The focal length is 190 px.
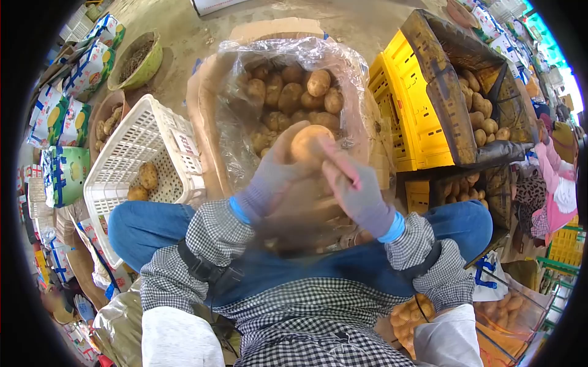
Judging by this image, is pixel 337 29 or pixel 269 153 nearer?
pixel 269 153

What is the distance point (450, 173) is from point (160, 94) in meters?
1.261

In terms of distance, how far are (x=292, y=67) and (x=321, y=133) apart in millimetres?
424

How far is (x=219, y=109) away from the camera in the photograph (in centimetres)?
44.8

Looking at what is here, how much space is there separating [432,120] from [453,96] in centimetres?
11.5

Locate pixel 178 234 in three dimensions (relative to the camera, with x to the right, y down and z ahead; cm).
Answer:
(-22.0, 9.0, 26.5)

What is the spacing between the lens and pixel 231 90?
44.6 cm

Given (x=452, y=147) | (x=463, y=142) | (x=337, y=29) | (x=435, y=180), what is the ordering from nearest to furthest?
(x=463, y=142) < (x=452, y=147) < (x=435, y=180) < (x=337, y=29)

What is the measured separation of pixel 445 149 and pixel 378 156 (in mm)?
181

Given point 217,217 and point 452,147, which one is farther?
point 452,147

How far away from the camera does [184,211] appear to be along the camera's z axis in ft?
1.010

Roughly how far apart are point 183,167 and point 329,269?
41.1cm

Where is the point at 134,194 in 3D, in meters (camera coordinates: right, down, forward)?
(-0.724, 0.049, 0.549)

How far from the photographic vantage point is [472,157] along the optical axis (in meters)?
0.258

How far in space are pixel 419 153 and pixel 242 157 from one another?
49.5cm

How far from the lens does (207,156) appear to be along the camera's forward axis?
46.6 cm

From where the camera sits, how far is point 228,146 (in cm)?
44.7

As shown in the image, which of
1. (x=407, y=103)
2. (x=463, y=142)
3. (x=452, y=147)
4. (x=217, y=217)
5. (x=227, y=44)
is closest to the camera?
(x=217, y=217)

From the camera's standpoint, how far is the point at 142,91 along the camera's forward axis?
640 mm

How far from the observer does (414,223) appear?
0.253 metres

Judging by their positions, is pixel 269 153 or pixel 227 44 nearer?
pixel 269 153

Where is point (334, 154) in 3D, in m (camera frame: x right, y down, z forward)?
(0.040, -0.039, 0.250)

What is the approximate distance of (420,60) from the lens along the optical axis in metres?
0.328
